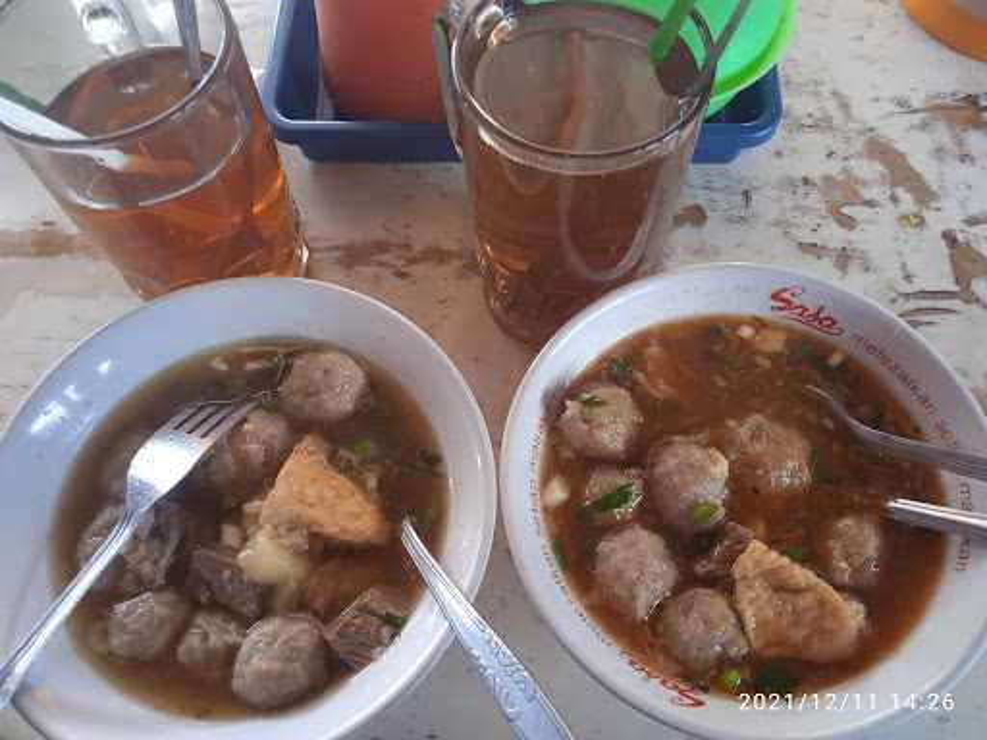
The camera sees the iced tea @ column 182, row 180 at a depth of 44.2 centimetres.
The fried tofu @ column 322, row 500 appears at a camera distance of 42.0 centimetres.
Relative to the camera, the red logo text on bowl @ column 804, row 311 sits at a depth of 44.5 centimetres.
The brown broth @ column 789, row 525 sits 42.2 centimetres from the camera.
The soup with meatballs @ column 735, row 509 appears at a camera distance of 42.3 centimetres.
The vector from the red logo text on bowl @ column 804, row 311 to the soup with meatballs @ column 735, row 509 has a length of 7.3 centimetres.
